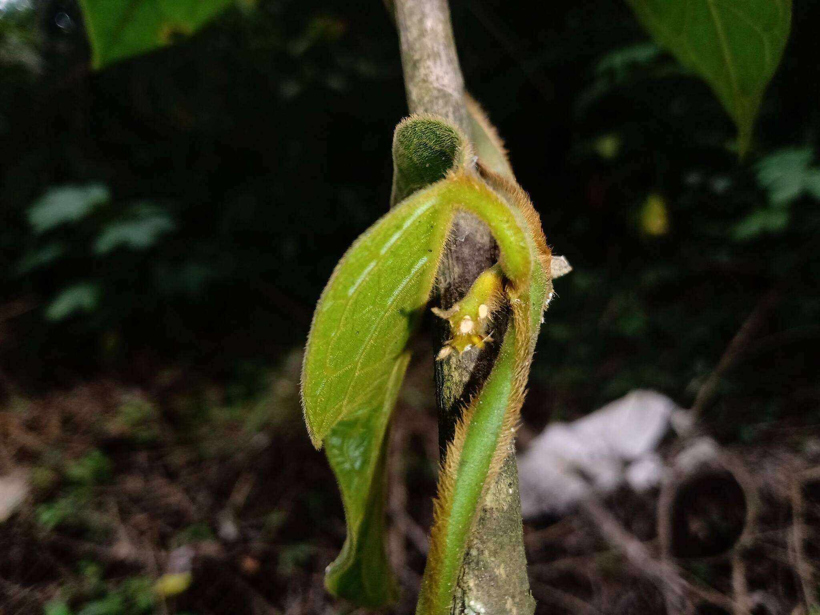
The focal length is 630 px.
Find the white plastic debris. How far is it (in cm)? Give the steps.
Location: (595, 454)
Endpoints: (521, 493), (679, 410)
Span in the image = sqrt((679 - 521)^2 + (493 - 410)^2) = 178 px
True span: about 16.8 cm
Distance = focal length * true span / span in the image = 630 * 16.8 / 178 = 59.5 cm
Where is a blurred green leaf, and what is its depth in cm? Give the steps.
Location: (65, 205)
Endpoints: (29, 220), (107, 189)
Span in the image = sqrt((107 - 29)^2 + (220 - 189)^2) = 84 px
True span: about 10.7 cm
Distance = focal length * true span / span in the image = 630 * 10.7 / 84 = 80.2 cm
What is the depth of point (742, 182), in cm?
66.6
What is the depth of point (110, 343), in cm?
90.0
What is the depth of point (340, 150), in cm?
90.4
